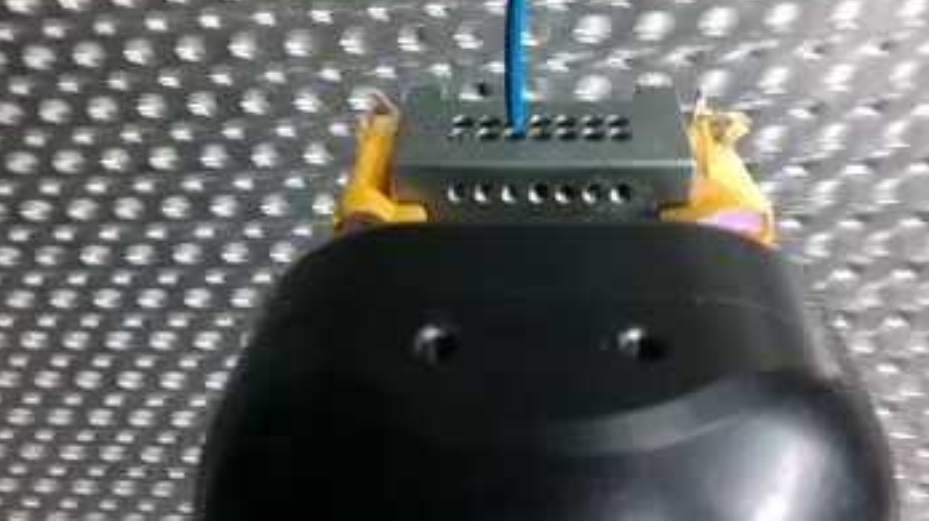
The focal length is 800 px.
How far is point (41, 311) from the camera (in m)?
0.34
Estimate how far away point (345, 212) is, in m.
0.13
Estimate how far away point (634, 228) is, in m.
0.09
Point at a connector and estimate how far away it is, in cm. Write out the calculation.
Location: (545, 142)
Edges: (393, 153), (692, 156)
Span in the image = sqrt((692 - 393)**2 + (156 - 153)**2) = 299 px
True span ~ 4.7 cm
Depth = focal length * true span / span in the image = 800 * 4.7 / 299 = 12.6 cm
